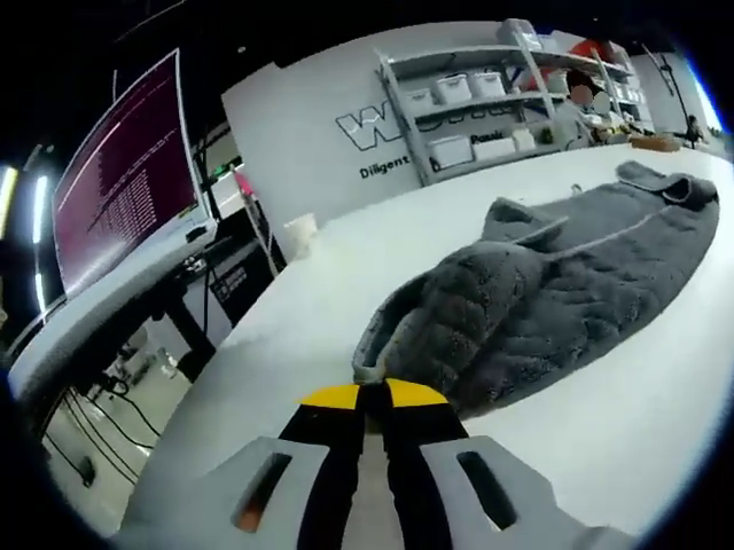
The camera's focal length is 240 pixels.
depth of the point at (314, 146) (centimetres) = 221.8
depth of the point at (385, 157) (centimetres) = 227.9
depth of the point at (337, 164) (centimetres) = 230.1
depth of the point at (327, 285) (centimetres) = 31.7
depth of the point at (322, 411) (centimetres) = 7.6
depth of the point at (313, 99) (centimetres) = 200.2
